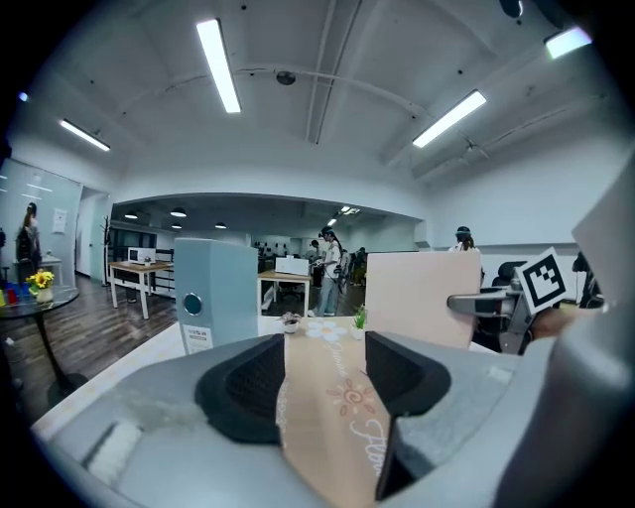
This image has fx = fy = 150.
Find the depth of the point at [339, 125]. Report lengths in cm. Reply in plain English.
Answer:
Roughly 213cm from the viewpoint.
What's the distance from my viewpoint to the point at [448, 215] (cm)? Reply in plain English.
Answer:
Estimated at 243cm.
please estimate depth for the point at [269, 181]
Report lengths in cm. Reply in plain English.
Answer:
Maybe 244cm.
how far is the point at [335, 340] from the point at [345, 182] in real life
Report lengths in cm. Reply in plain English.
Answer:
Roughly 282cm in a straight line.
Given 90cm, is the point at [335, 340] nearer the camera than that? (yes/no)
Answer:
yes
